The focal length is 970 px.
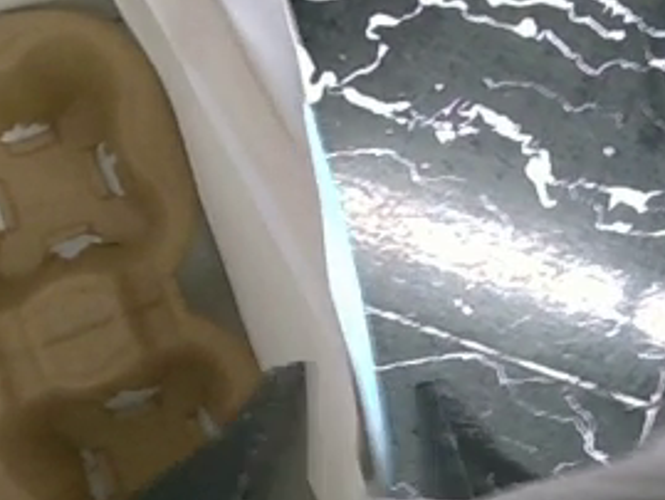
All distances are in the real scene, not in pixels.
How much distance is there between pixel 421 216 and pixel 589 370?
9.4cm

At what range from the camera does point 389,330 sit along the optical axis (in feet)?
1.251

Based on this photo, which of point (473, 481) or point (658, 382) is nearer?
point (473, 481)

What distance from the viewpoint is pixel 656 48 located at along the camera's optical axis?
1.284ft

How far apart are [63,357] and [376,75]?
0.159m

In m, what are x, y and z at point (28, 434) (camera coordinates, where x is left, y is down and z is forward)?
(0.104, 0.063, 0.333)

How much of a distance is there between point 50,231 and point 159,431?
0.081m

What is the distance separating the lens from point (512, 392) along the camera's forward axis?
1.266 ft

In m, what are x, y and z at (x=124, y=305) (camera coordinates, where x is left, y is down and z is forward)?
(0.071, 0.019, 0.335)

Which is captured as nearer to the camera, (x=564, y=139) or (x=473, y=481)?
(x=473, y=481)

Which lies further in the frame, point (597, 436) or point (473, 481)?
point (597, 436)

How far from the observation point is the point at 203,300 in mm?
344

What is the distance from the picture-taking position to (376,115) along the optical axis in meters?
0.381

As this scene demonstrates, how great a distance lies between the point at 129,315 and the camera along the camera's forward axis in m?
0.335

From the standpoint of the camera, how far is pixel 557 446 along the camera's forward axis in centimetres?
38.8

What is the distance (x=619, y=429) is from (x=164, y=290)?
0.193m

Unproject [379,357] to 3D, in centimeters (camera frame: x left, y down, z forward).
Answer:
(-1.9, 4.3, 38.1)

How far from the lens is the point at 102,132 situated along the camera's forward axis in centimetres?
34.8

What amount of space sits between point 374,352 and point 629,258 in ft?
0.367

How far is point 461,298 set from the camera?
38.4cm

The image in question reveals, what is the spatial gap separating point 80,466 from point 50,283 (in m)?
0.068
